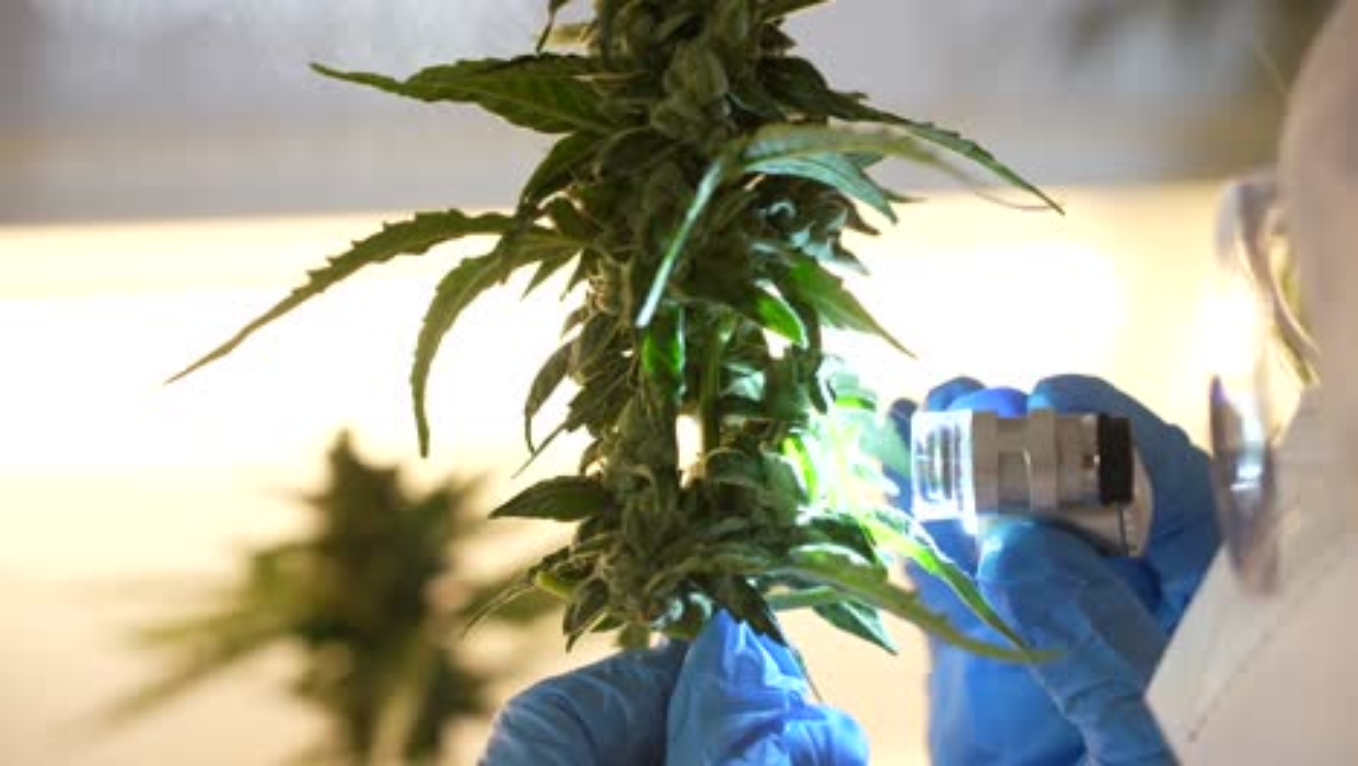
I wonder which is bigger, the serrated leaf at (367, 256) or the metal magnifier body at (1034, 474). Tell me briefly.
The serrated leaf, I'd say.
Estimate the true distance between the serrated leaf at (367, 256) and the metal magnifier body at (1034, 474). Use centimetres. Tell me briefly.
Around 16.1 cm, point to point.
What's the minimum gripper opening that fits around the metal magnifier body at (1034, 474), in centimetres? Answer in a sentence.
My estimate is 2.4 cm.
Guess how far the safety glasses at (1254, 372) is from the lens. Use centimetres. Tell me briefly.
Somewhere near 55.7 cm.
